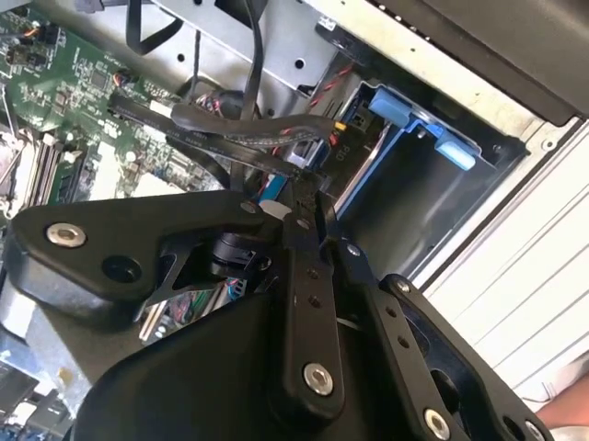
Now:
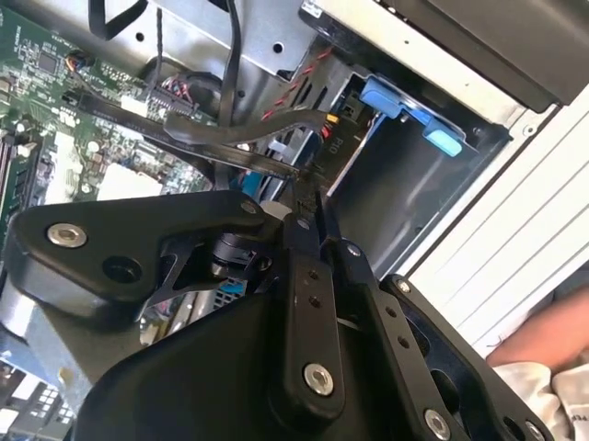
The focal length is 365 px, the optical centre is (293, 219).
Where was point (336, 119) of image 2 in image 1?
[344, 127]
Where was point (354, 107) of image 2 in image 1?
[365, 116]
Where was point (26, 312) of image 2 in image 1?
on the gripper
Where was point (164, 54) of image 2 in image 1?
[200, 74]
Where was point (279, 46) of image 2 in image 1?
[300, 62]
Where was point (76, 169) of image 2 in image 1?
[115, 178]
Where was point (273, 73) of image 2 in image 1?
[294, 87]
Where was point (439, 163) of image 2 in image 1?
[458, 182]
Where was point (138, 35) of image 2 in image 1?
[179, 56]
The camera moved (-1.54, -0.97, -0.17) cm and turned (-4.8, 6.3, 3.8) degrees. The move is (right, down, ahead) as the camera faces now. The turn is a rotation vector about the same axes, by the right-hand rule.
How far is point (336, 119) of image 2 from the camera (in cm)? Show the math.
In image 1: (344, 127)
Lens distortion: small
Corrected for the turn = (344, 127) rotated by (4.8, -6.3, -3.8) degrees = (297, 93)
Parallax in x = 297 − 336 = -39 px
Pixels from centre = 297 − 293 = 4 px
Depth = (focal length × move right − pixels from centre × move ahead) ÷ parallax = (365 × (-1.54) − 4 × (-0.17)) ÷ (-39) = (-562.1 − (-0.68)) ÷ (-39) = -561.42 ÷ (-39) = 14.4 cm
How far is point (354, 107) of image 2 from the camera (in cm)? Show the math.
In image 1: (365, 116)
Lens distortion: small
Corrected for the turn = (365, 116) rotated by (4.8, -6.3, -3.8) degrees = (317, 81)
Parallax in x = 317 − 354 = -37 px
Pixels from centre = 317 − 293 = 24 px
Depth = (focal length × move right − pixels from centre × move ahead) ÷ parallax = (365 × (-1.54) − 24 × (-0.17)) ÷ (-37) = (-562.1 − (-4.08)) ÷ (-37) = -558.02 ÷ (-37) = 15.1 cm
